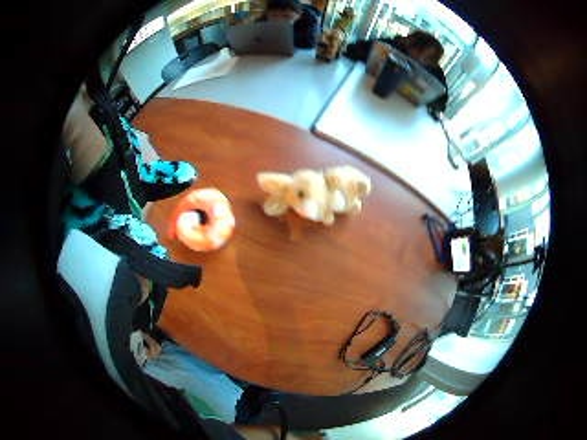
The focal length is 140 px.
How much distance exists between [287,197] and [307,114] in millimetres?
260

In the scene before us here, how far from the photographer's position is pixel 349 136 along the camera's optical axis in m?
0.302

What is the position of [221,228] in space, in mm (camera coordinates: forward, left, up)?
(198, 120, -25)

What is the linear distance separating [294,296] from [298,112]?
433mm

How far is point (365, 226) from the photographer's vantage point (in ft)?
0.907

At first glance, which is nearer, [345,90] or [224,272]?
[224,272]

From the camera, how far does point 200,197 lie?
8.26 inches

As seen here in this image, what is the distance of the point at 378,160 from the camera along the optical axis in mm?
299

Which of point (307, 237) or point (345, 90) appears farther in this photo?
point (345, 90)

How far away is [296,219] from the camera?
262 mm

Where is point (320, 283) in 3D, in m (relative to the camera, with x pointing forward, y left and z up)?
(0.245, -0.042, -0.136)

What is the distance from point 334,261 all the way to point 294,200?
144 mm

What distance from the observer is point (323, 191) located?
20.2 centimetres

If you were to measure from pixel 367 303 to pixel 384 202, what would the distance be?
0.764 ft

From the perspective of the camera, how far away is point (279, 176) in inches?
8.76

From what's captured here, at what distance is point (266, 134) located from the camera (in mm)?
292

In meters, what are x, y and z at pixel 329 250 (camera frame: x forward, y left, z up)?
(0.258, -0.060, -0.074)

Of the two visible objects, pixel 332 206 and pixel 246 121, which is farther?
pixel 246 121

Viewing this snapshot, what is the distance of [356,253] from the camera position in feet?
0.865

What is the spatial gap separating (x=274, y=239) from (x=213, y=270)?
134mm
